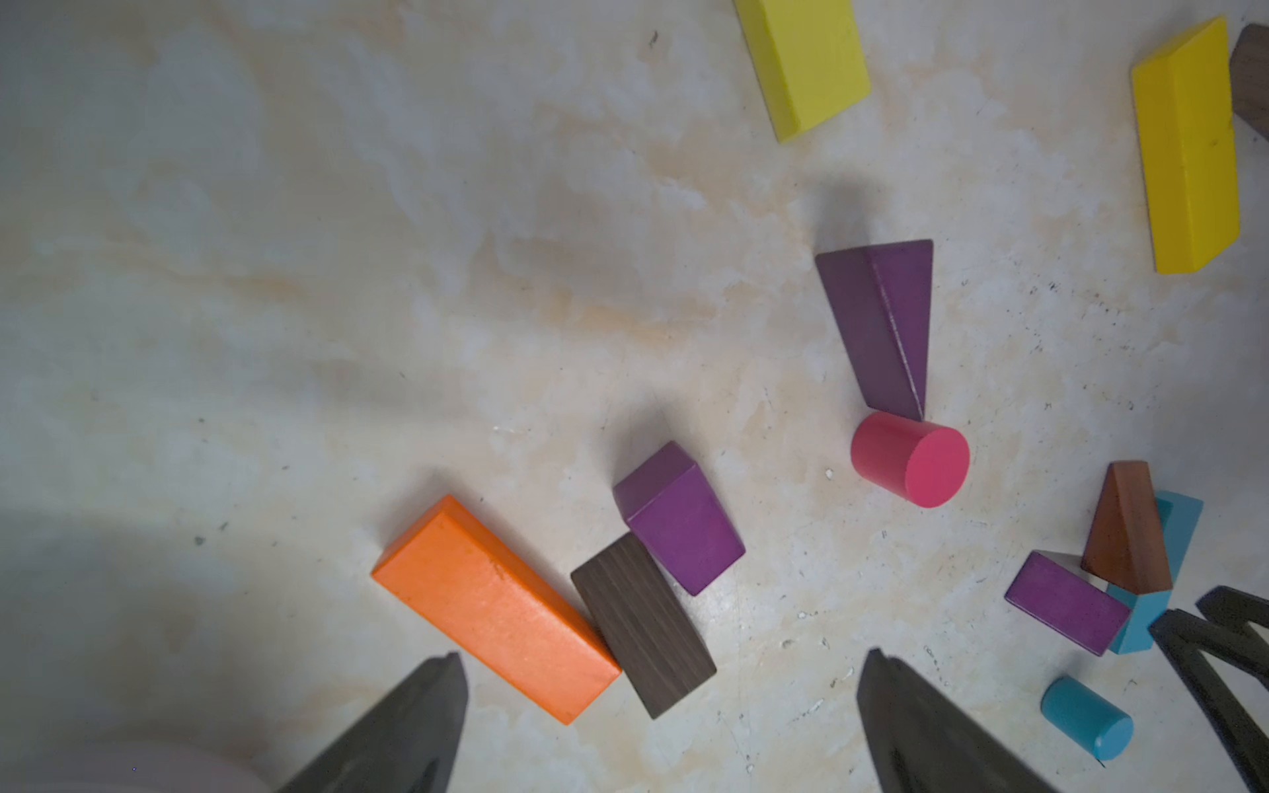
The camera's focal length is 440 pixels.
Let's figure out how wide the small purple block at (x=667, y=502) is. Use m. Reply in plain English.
To grasp the small purple block at (x=667, y=502), the gripper must open about 0.029 m.

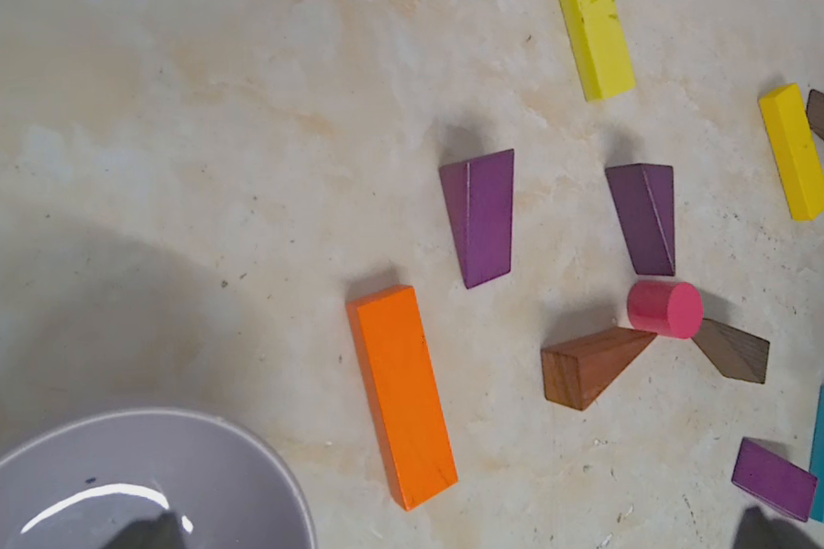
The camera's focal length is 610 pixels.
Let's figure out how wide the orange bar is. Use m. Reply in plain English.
To grasp the orange bar, the gripper must open about 0.031 m.

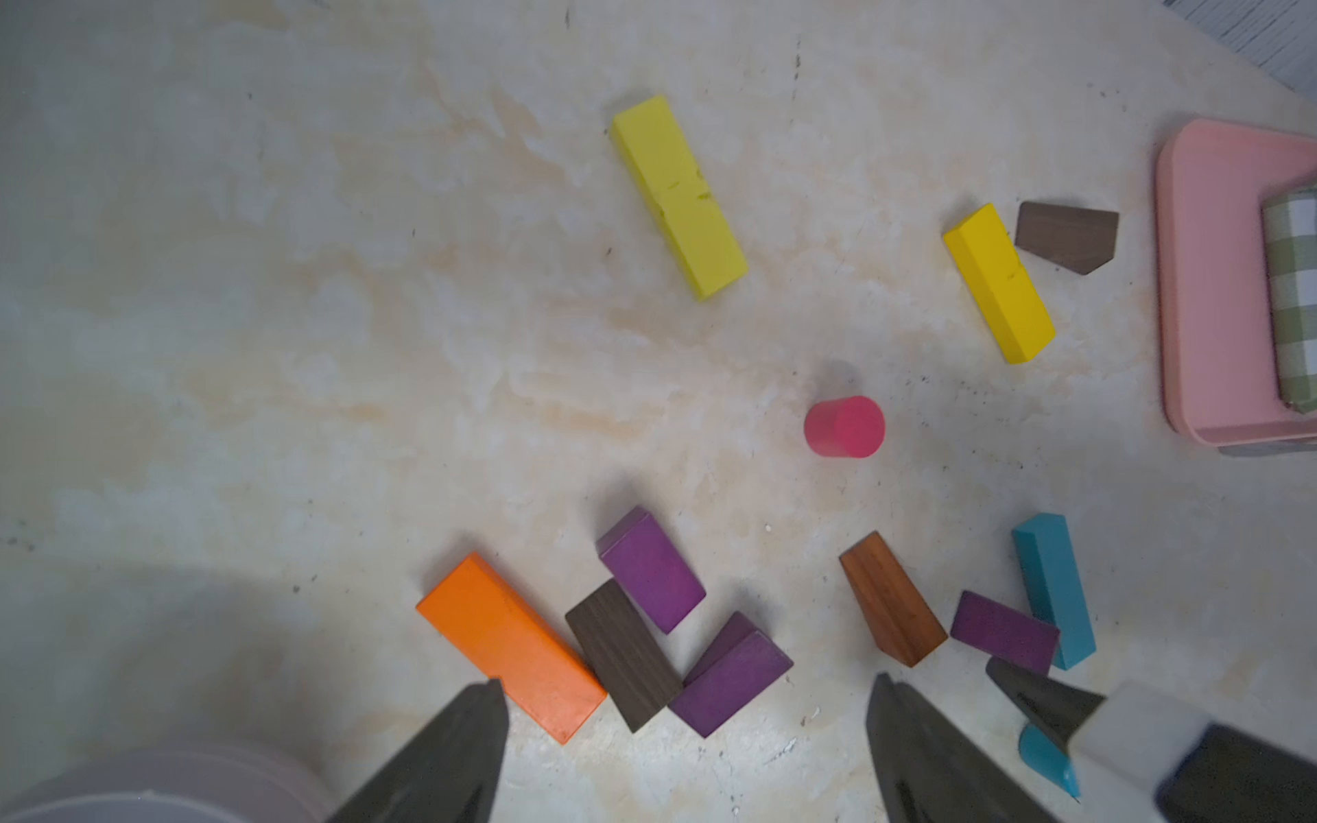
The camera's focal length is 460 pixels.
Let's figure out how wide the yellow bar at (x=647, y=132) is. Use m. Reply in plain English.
To grasp the yellow bar at (x=647, y=132), the gripper must open about 0.031 m.

